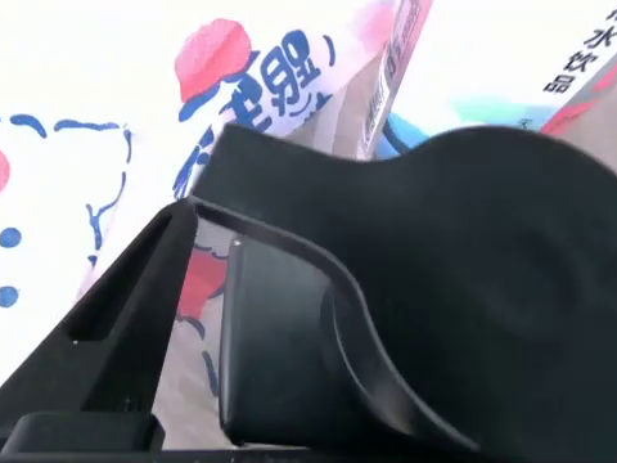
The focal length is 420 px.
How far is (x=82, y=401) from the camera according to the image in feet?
0.229

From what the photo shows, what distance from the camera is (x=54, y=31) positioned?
0.363 feet

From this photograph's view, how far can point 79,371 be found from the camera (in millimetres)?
74

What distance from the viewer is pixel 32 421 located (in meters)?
0.063

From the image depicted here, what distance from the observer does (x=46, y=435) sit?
61 mm

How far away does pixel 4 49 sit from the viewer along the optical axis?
0.340ft
